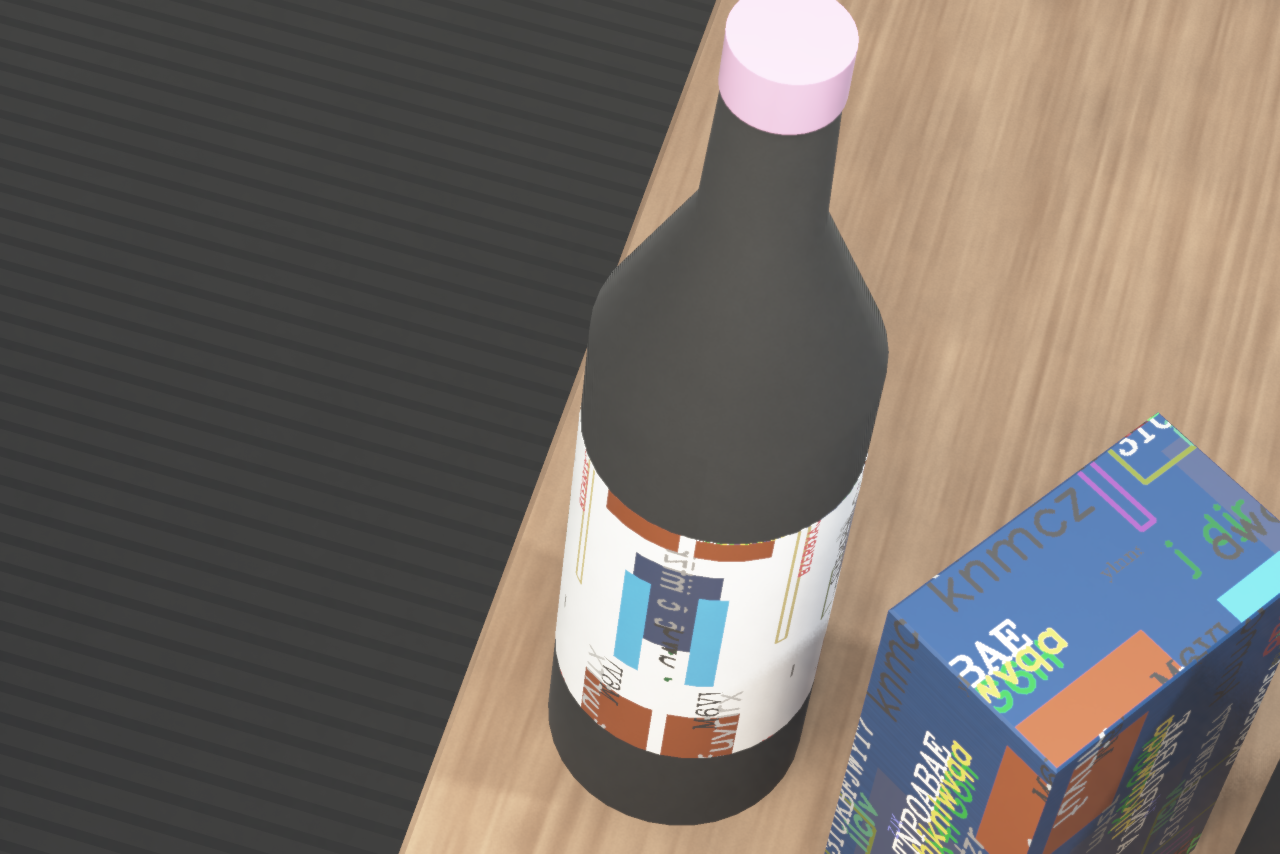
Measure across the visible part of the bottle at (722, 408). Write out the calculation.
Physical size ≈ 7.4 cm
Edges: (582, 393), (873, 426)
Size in the image = √((873 - 582)² + (426 - 393)²) = 293 px
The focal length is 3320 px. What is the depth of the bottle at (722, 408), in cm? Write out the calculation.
Depth = focal length × physical size / size in the image = 3320 × 7.4 / 293 = 83.8 cm
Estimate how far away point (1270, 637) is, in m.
0.862
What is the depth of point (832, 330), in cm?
80.5
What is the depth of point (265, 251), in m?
2.003
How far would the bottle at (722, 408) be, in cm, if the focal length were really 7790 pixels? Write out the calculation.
Depth = focal length × physical size / size in the image = 7790 × 7.4 / 293 = 196.7 cm
